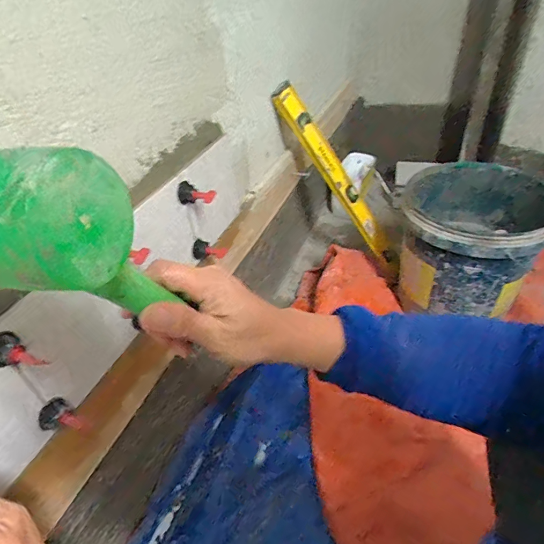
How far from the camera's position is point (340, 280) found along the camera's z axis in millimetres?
1054

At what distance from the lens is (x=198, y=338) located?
0.956ft

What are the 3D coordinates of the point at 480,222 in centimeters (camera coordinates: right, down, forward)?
(54.6, -13.0, 104.5)

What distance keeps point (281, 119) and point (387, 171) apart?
3.022 ft

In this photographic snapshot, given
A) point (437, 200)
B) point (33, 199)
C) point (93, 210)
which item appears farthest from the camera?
point (437, 200)

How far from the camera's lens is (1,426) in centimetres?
36.5

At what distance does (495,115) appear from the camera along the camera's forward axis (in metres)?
1.25

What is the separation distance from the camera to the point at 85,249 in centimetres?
16.5

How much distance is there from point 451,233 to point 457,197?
0.27 meters

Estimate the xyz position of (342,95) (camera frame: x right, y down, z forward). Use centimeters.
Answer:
(22.6, -57.1, 129.0)

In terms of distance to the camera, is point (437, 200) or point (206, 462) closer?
point (206, 462)

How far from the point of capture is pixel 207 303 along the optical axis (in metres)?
0.30

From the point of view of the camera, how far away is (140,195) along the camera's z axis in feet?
1.71

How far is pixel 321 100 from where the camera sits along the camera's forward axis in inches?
51.91

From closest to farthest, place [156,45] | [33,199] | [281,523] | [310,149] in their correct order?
[33,199] < [156,45] < [281,523] < [310,149]

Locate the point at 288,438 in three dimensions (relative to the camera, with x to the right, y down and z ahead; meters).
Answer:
(0.033, 0.333, 0.801)

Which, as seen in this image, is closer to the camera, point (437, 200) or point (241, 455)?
point (241, 455)

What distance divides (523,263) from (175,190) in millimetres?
680

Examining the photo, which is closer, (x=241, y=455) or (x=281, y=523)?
(x=281, y=523)

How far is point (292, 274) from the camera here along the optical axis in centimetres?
117.2

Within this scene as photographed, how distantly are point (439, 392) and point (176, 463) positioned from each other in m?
0.56

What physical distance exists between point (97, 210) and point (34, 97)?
0.26m

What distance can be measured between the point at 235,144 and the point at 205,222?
0.17m
